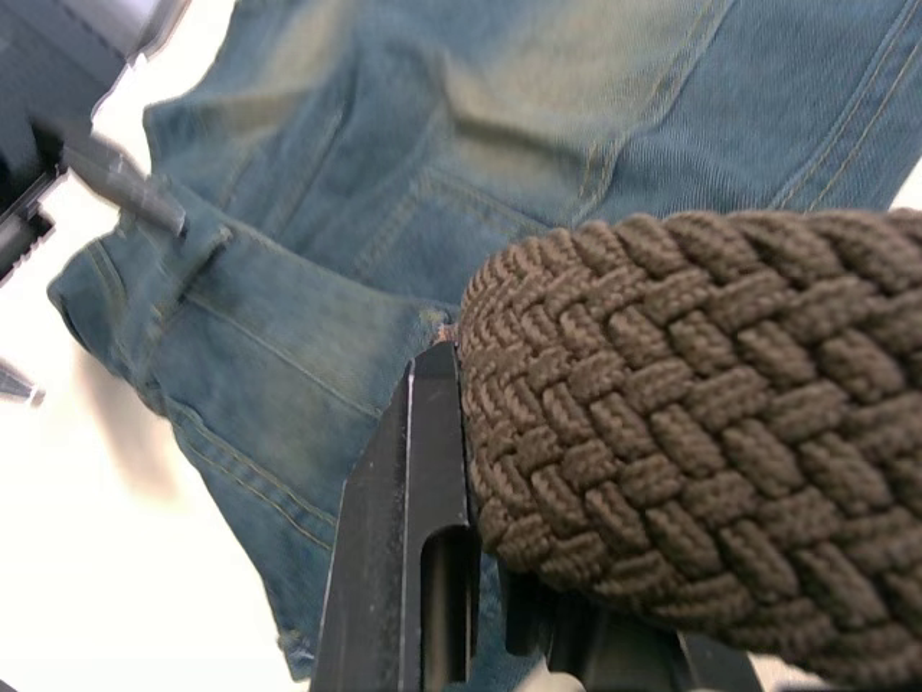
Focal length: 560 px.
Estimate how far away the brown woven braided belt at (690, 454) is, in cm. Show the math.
Real span ≈ 4.2 cm
Edges: (690, 214), (690, 629)
Span in the image = 629 − 214 = 415 px
Depth = focal length × real span / span in the image = 560 × 4.2 / 415 = 5.7 cm
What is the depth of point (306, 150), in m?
0.294
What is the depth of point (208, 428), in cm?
23.3
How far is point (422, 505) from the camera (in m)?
0.061
